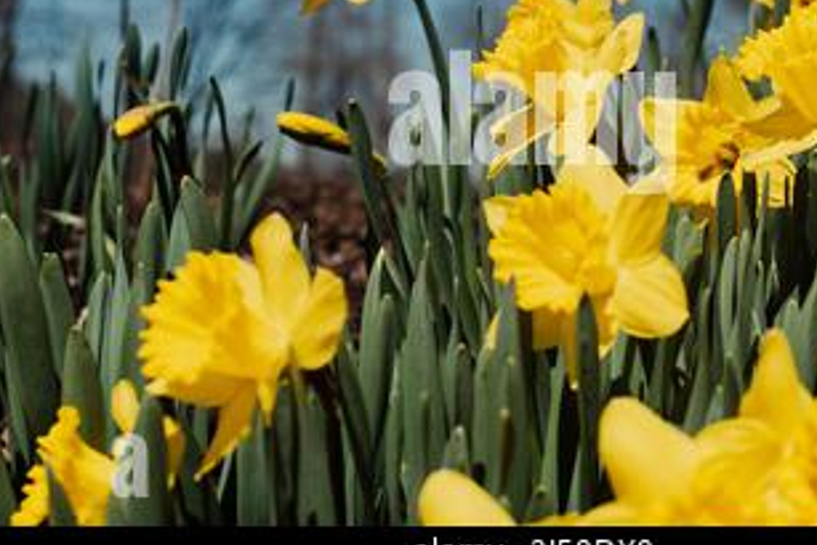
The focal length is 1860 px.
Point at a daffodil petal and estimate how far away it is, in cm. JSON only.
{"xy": [320, 323], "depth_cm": 69.7}
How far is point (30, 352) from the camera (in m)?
0.84
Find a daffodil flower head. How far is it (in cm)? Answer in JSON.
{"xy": [240, 330], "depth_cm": 68.4}
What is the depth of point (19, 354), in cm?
83.8
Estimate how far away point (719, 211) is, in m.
0.85
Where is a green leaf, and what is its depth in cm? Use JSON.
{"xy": [25, 328], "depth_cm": 83.7}
